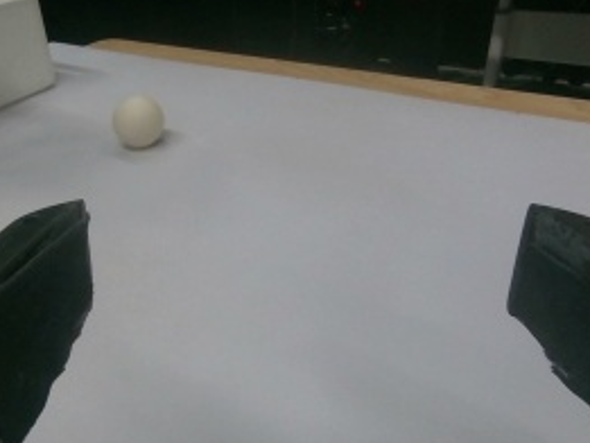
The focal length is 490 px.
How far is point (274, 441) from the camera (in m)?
0.183
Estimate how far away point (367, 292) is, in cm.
24.1
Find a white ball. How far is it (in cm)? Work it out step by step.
Pixel: (136, 120)
Opposite edges: (139, 96), (139, 148)
Apparent size = 148 - 96 = 52 px
Physical size ~ 3.9 cm
Distance from the camera = focal length * physical size / apparent size = 490 * 3.9 / 52 = 36.8 cm
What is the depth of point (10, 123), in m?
0.452
